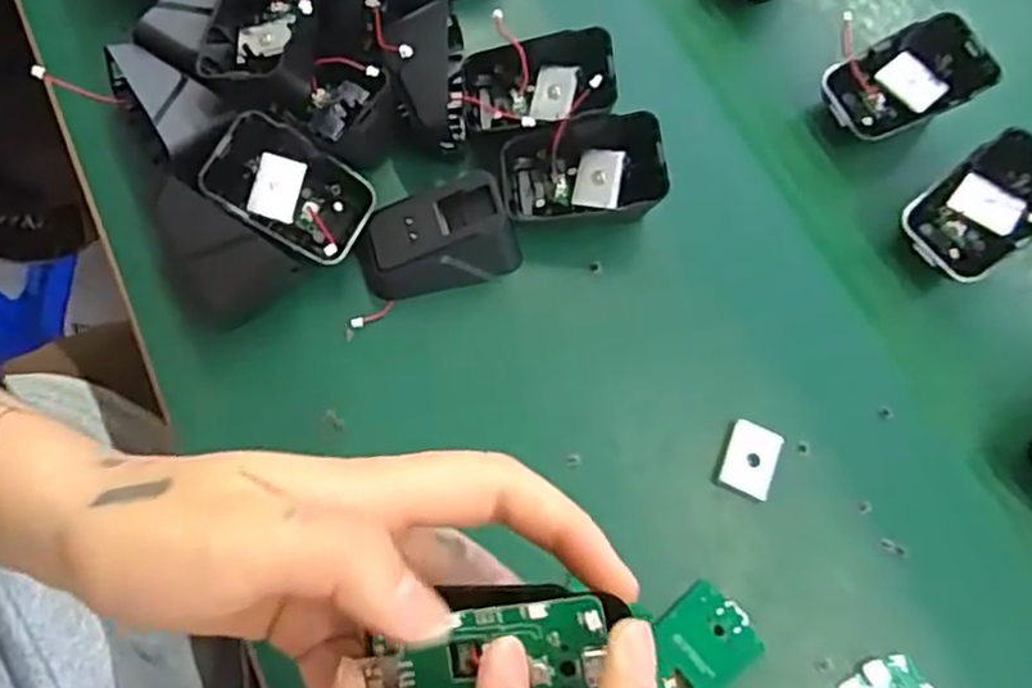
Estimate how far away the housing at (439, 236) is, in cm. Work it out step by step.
Opposite edges: (361, 271), (511, 219)
Real span: about 6.9 cm
Span in pixels = sqrt((511 - 361)^2 + (271 - 219)^2) = 159 px
Focal length: about 800 px
Distance = focal length * real span / span in pixels = 800 * 6.9 / 159 = 34.7 cm
